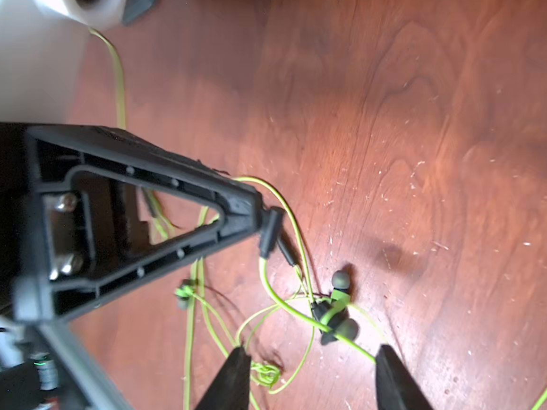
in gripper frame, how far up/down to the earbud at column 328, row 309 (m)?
Move the gripper 0.070m down.
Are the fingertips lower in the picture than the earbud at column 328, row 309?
Yes.
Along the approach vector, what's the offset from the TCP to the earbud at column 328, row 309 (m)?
About 0.087m, forward only.
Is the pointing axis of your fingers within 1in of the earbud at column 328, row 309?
No
